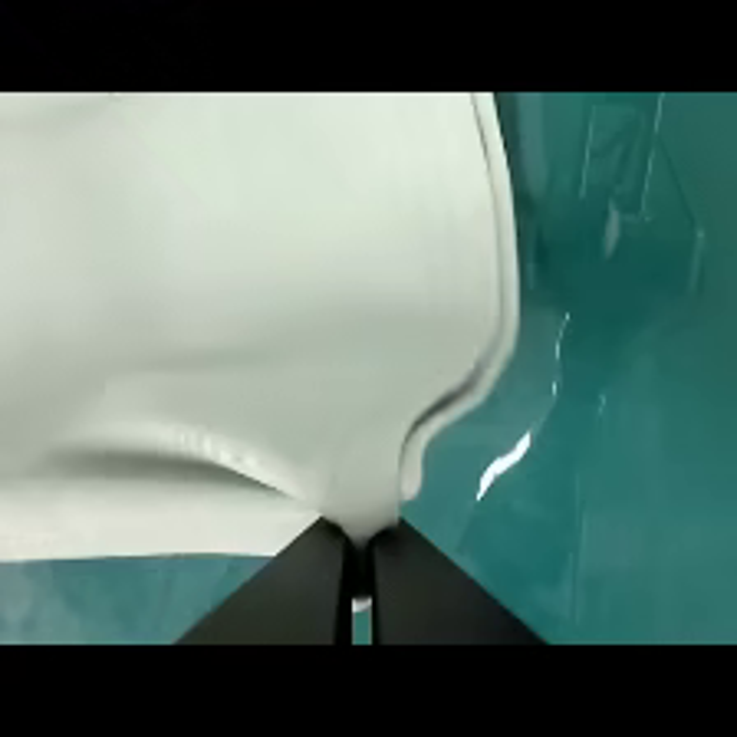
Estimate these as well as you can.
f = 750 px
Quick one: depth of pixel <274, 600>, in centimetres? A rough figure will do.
12 cm
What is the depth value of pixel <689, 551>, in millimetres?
296 mm
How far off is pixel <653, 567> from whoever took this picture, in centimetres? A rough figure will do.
30 cm
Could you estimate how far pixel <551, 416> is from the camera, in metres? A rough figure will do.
0.29 m
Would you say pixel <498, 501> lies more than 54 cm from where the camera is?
no
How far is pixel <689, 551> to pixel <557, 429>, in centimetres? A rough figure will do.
7 cm
